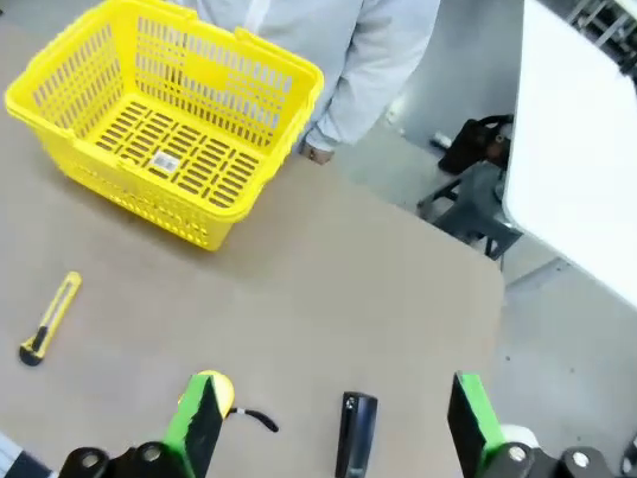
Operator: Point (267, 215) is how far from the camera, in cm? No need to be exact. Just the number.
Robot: 64
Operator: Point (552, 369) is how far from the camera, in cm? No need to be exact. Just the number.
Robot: 176
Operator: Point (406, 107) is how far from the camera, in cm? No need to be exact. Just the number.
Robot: 216
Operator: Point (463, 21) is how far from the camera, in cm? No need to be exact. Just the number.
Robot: 274
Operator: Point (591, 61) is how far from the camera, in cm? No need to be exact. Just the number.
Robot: 127
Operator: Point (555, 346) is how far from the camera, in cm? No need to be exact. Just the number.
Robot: 181
